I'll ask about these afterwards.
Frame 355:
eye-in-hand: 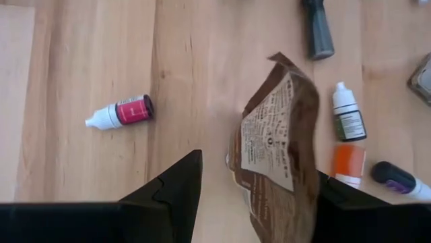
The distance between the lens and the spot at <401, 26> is 20.3 centimetres.
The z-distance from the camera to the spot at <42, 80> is 16.7 centimetres.
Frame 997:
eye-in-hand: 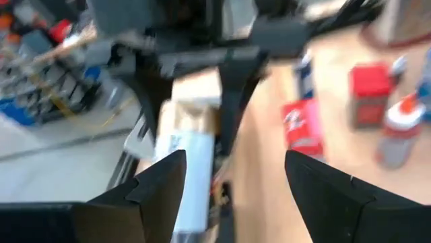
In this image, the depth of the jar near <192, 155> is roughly 16.0 centimetres.
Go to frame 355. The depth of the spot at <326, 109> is 18.8 centimetres.
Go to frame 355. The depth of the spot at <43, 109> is 16.5 centimetres.
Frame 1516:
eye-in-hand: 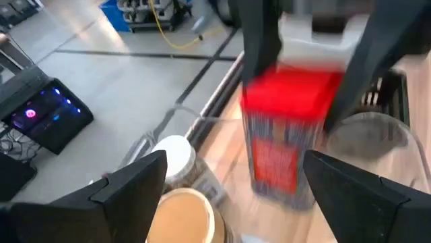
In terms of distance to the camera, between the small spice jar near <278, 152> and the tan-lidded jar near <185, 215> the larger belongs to the tan-lidded jar.
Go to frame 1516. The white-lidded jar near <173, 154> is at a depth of 20.9 centimetres.
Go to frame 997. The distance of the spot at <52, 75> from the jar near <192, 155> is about 292.2 centimetres.
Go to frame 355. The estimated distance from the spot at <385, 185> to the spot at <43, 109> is 27.9 centimetres.
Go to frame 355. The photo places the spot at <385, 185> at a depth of 17.8 centimetres.
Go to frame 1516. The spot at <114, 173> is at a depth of 7.9 centimetres.
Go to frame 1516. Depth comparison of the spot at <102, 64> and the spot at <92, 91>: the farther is the spot at <102, 64>.
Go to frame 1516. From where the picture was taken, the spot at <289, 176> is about 13.5 centimetres away.
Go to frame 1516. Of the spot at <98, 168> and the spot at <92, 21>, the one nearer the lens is the spot at <98, 168>.
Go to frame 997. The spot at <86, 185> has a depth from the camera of 180.5 centimetres.
